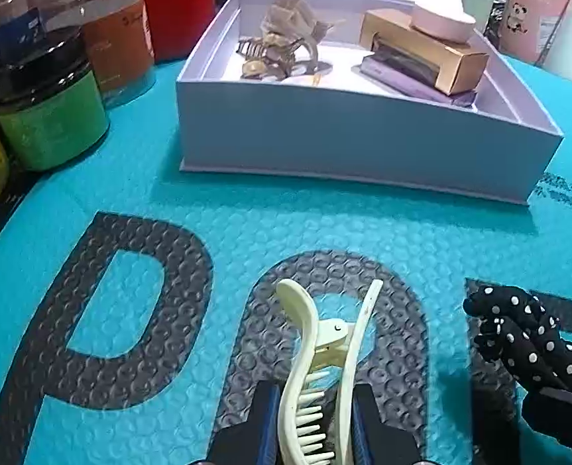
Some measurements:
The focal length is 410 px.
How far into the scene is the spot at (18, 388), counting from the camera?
137 millimeters.
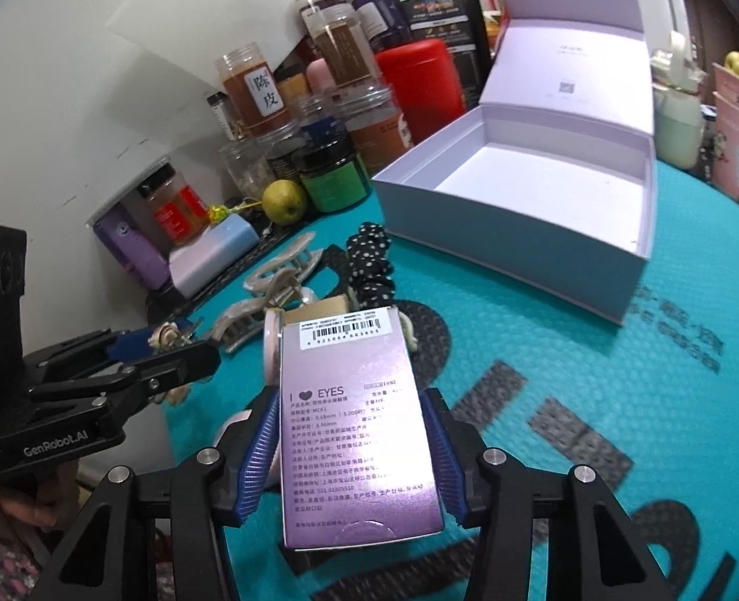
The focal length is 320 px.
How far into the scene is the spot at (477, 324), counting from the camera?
204 millimeters.
